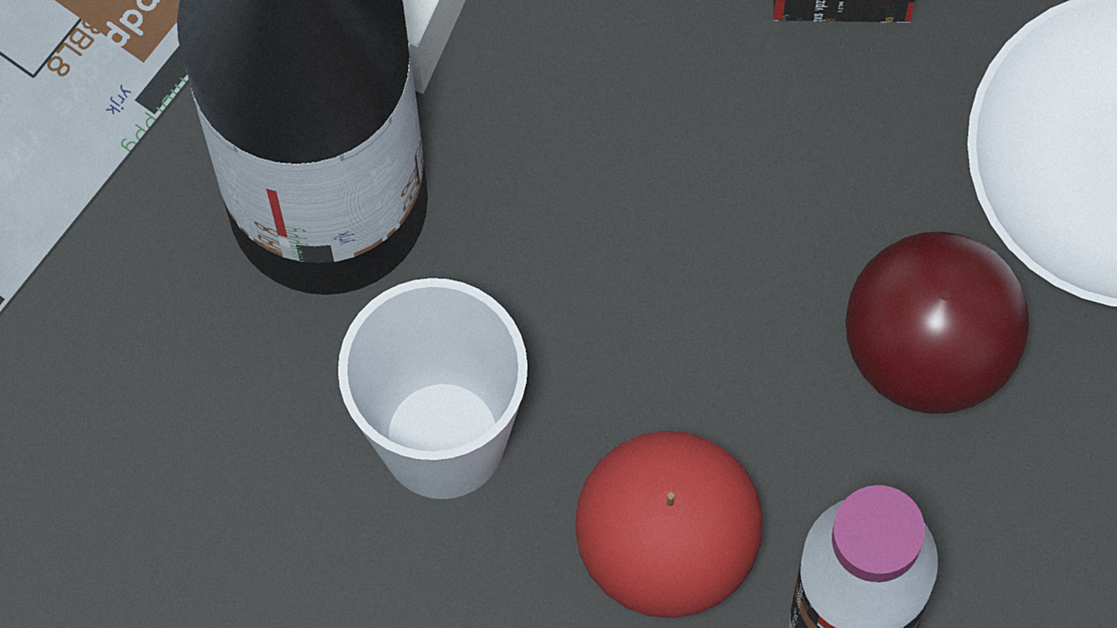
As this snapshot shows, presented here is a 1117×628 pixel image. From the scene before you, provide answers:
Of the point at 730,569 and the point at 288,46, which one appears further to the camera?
the point at 730,569

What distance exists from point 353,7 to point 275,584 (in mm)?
263

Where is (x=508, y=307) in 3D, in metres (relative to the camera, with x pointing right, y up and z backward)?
(-0.019, 0.002, -1.472)

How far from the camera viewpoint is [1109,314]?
1.469 m

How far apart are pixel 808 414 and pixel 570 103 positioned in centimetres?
15.2

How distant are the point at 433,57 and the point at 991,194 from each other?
0.217m

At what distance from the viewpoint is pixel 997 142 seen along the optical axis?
1.474 m

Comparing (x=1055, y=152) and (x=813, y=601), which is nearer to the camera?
(x=813, y=601)

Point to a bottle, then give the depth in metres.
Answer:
(866,564), 1.292 metres

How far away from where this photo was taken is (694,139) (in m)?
1.491

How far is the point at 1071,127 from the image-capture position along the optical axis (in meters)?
1.487

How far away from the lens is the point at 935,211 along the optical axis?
1.482 meters

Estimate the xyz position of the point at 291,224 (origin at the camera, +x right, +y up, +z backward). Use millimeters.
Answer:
(-95, 32, -1395)

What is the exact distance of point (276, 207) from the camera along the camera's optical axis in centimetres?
138.0

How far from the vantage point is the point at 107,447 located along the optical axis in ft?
4.784

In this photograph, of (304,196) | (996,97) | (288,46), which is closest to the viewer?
(288,46)

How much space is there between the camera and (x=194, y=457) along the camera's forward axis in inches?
57.35

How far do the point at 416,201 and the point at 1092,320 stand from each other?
0.257 metres
